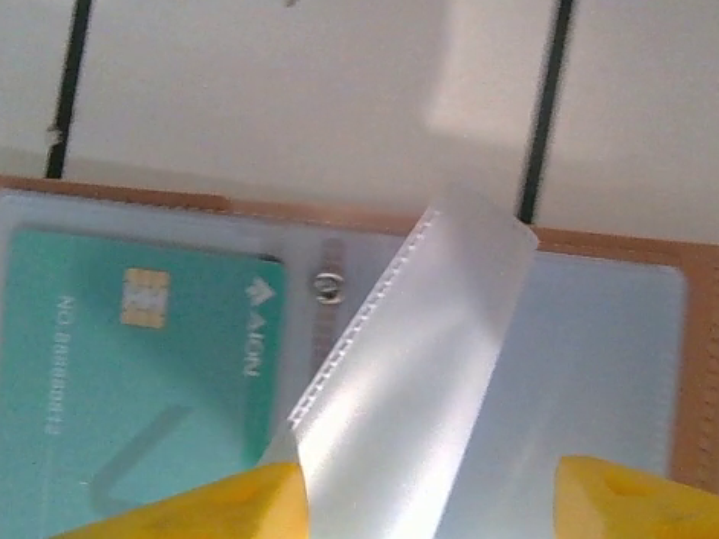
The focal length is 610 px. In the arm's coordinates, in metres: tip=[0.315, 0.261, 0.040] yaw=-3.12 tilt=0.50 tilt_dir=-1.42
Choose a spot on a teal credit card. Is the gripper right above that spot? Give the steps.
Teal credit card: pixel (125, 371)
Where the gripper would land: (434, 461)
Offset right in the picture ~ -0.060 m
Offset up in the picture ~ 0.017 m
Picture right, in the arm's axes = (cos(yaw), sin(yaw)) = (cos(-3.12), sin(-3.12)) = (-1.000, -0.022)
Picture up, in the arm's axes = (-sin(yaw), cos(yaw)) = (0.022, -1.000)
Move = offset right * picture right + offset up * picture up = -0.060 * (-1.000, -0.022) + 0.017 * (0.022, -1.000) = (0.060, -0.016) m
New position = tip + move = (0.315, 0.261) + (0.060, -0.016) = (0.375, 0.245) m
Distance to move = sqrt(0.060**2 + (-0.016)**2) = 0.062 m
Lined up (within 0.02 m)? 0.062 >= 0.02, so no
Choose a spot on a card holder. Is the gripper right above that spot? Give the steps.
Card holder: pixel (706, 356)
Where the gripper would land: (434, 461)
Offset right in the picture ~ 0.052 m
Offset up in the picture ~ 0.018 m
Picture right, in the arm's axes = (cos(yaw), sin(yaw)) = (cos(-3.12), sin(-3.12)) = (-1.000, -0.022)
Picture up, in the arm's axes = (-sin(yaw), cos(yaw)) = (0.022, -1.000)
Move = offset right * picture right + offset up * picture up = 0.052 * (-1.000, -0.022) + 0.018 * (0.022, -1.000) = (-0.052, -0.019) m
New position = tip + move = (0.315, 0.261) + (-0.052, -0.019) = (0.263, 0.242) m
Distance to move = sqrt((-0.052)**2 + (-0.019)**2) = 0.055 m
Lined up (within 0.02 m)? 0.055 >= 0.02, so no
